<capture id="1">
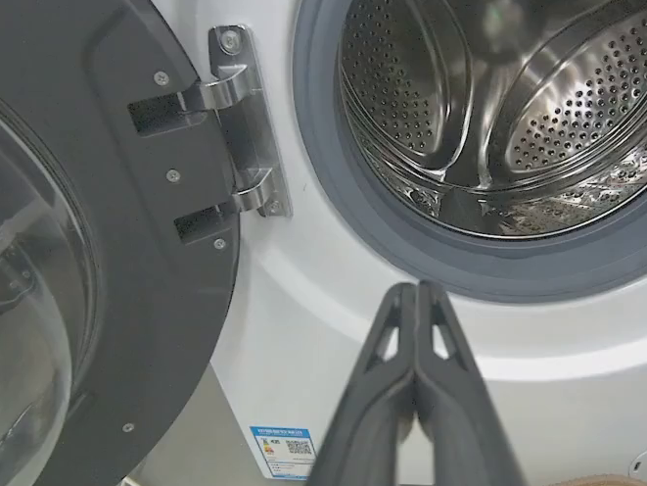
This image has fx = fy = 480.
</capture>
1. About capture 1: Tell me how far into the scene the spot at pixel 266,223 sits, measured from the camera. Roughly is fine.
44 cm from the camera.
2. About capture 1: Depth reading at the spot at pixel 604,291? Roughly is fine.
38 cm or so.
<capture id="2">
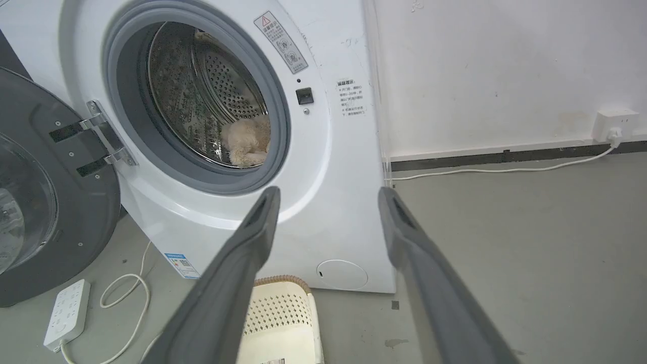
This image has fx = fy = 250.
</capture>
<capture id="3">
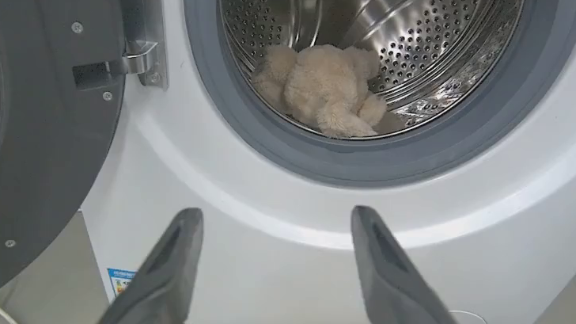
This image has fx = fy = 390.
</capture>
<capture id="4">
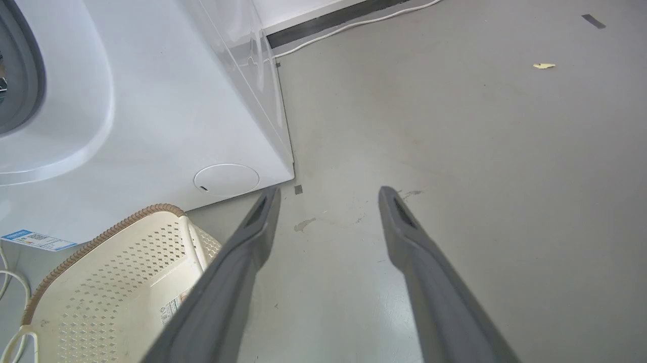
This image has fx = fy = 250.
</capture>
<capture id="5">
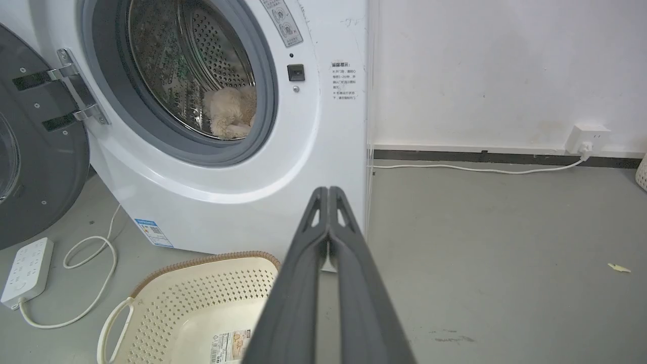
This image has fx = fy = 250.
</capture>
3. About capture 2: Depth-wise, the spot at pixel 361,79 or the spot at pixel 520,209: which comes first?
The nearer one is the spot at pixel 361,79.
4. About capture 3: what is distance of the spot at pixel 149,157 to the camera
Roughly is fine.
The depth is 43 cm.
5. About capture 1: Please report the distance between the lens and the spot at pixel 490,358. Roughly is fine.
About 45 cm from the camera.
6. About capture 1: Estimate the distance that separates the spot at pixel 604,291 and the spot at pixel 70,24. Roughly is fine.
roughly 42 cm
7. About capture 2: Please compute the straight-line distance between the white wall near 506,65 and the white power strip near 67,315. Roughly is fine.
approx 155 cm
